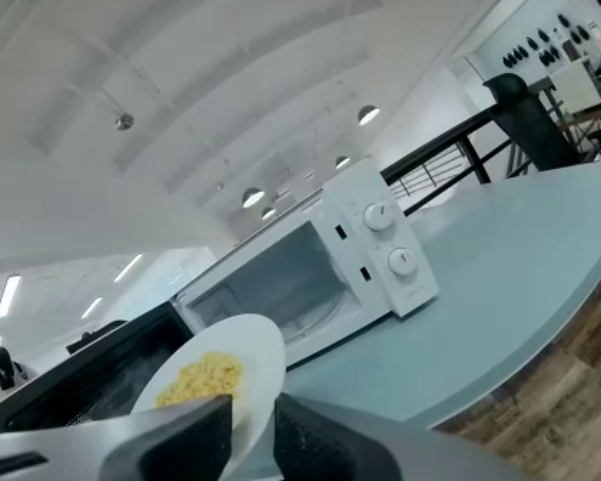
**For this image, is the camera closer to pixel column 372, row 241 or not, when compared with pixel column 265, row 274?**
yes

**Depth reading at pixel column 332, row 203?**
0.359 meters

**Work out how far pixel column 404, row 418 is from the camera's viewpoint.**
0.178 meters

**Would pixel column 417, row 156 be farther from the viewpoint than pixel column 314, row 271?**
yes

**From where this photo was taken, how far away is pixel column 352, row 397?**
0.244 meters

